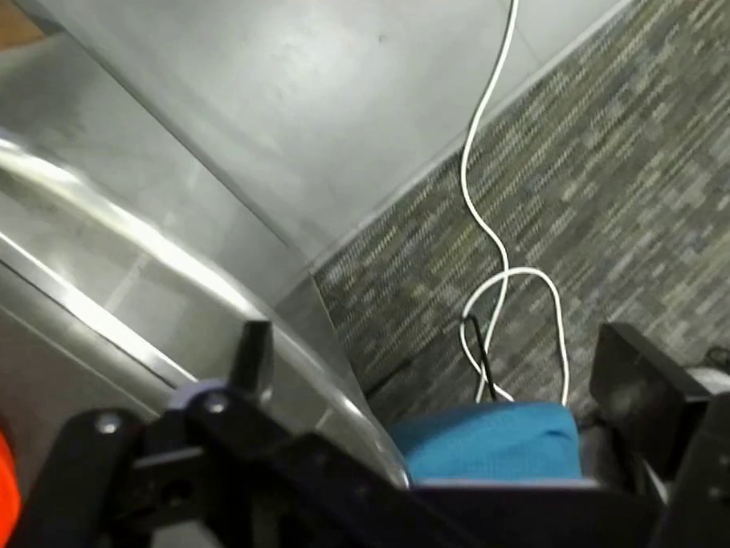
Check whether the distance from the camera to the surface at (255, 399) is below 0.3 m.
Yep

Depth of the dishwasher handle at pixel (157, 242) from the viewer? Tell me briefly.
Around 0.392 m.

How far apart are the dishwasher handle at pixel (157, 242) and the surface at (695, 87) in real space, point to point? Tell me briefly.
They're about 1.433 m apart.

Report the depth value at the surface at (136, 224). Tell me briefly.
0.383 m from the camera.

